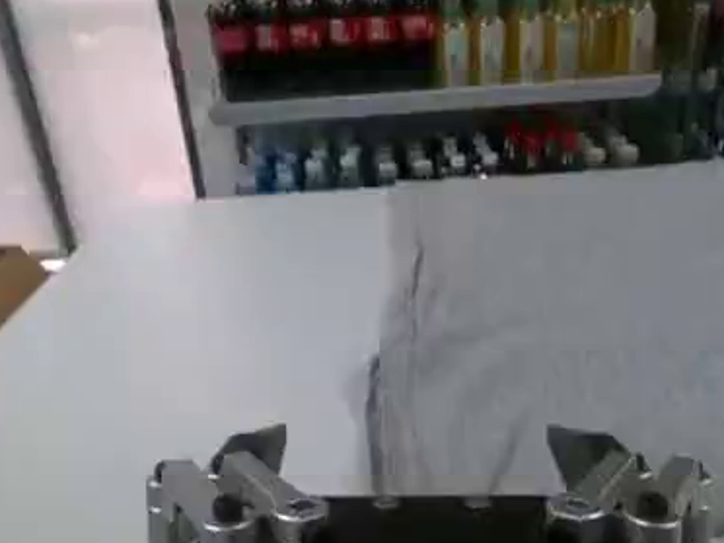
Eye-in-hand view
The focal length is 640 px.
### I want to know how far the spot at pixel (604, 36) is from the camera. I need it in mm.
1232 mm

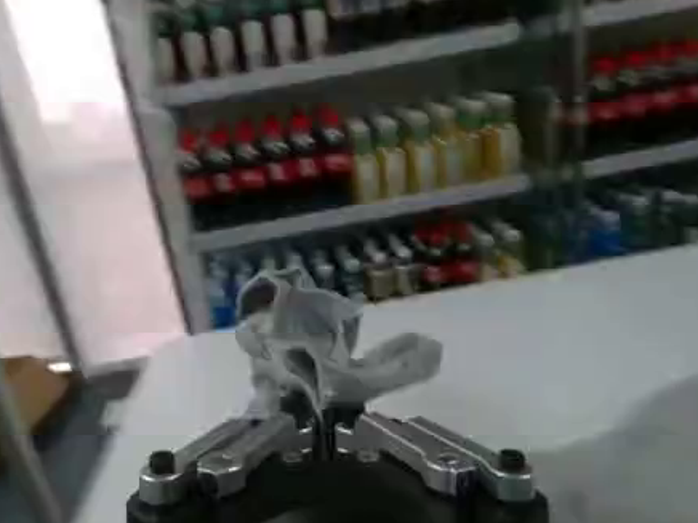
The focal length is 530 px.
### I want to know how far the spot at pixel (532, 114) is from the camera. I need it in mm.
1345 mm

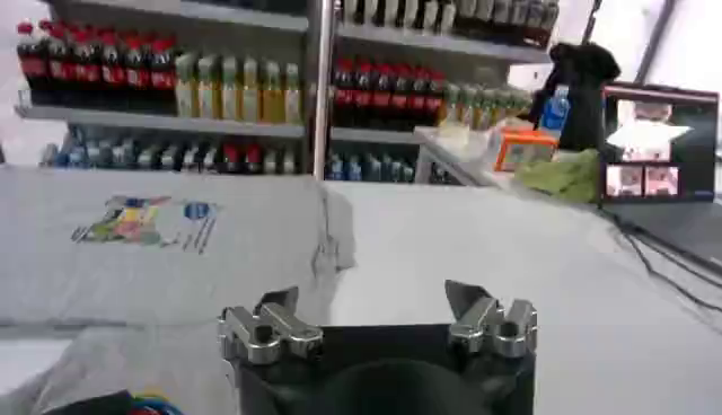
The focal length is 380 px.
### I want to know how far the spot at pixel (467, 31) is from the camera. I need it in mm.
1412 mm

